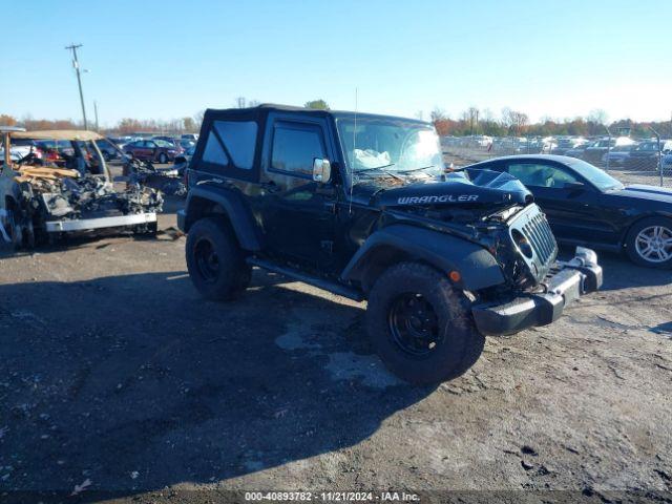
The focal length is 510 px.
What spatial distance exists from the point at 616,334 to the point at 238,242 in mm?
4020

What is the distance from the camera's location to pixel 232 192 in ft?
18.5

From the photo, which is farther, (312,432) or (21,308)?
(21,308)

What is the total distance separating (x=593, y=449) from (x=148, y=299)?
190 inches

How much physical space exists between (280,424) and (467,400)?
1404 mm

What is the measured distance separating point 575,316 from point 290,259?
3.17 m

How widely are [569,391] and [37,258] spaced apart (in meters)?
7.53

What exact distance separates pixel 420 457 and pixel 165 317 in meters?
3.32

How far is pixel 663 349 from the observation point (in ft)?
15.6

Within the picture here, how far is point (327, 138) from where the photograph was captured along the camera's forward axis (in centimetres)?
466

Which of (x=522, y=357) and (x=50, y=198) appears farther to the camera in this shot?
(x=50, y=198)

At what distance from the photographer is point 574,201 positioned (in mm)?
7848

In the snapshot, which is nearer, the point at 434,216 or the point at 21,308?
the point at 434,216

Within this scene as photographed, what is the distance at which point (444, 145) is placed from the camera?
37531 millimetres

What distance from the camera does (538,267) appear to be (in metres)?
3.95

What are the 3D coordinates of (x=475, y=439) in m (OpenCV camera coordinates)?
(0.91, 1.23, 3.37)

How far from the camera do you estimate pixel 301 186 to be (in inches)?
192

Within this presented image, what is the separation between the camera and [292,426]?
348 centimetres

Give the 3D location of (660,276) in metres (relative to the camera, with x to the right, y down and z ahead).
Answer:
(4.45, 0.34, 7.04)

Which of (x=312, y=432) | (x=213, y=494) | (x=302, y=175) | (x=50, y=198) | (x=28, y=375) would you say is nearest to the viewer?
(x=213, y=494)

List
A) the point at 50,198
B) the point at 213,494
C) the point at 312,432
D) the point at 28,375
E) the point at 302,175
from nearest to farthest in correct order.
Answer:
the point at 213,494 < the point at 312,432 < the point at 28,375 < the point at 302,175 < the point at 50,198

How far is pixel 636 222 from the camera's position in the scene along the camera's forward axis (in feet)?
24.5

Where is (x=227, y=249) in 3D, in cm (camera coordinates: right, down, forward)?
(-121, -3, 572)
